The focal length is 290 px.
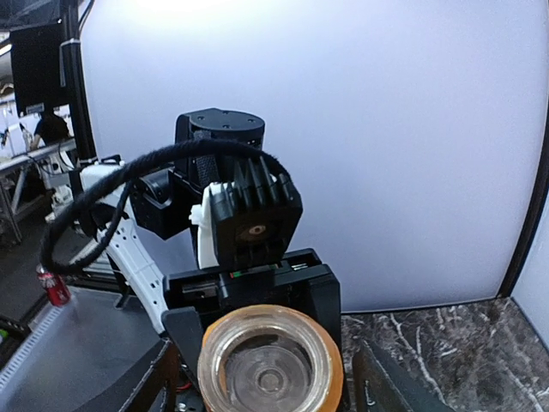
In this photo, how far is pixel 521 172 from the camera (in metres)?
0.483

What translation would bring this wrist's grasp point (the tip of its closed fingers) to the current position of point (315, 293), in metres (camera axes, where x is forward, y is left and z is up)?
(0.068, -0.027, 0.002)

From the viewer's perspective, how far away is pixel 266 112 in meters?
0.491

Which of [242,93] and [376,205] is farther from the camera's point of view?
[376,205]

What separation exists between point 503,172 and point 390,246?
31.0 cm

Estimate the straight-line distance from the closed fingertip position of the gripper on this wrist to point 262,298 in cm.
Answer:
6.7

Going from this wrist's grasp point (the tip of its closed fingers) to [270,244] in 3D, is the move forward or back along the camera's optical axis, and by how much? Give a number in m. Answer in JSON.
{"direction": "forward", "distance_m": 0.044}

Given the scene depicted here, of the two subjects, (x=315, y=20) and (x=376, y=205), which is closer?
(x=315, y=20)

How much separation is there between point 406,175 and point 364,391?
518mm

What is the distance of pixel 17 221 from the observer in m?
2.465

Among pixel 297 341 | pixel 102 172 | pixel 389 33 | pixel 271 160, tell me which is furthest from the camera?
pixel 389 33

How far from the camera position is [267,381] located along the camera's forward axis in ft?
0.265

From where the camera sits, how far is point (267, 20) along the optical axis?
422 millimetres

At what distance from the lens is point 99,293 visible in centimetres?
68.9

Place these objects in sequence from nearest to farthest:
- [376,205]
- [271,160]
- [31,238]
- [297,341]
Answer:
1. [297,341]
2. [271,160]
3. [376,205]
4. [31,238]

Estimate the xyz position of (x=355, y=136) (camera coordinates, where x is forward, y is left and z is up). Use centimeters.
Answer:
(49.4, -15.7, 12.3)

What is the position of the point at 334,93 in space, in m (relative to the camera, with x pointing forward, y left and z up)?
(0.466, -0.115, 0.191)

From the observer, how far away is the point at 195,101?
1.611 feet

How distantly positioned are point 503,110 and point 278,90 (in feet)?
1.510

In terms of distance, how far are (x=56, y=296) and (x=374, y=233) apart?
785mm

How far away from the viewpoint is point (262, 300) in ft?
0.525

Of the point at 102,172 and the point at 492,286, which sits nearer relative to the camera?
the point at 102,172

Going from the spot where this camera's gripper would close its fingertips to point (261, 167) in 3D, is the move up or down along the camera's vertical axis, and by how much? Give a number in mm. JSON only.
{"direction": "up", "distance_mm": 67}

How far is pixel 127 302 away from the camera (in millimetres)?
657

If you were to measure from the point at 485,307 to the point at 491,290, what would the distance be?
0.100m

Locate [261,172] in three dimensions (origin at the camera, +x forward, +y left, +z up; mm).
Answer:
(113, 2, 13)

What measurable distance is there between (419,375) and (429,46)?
592 mm
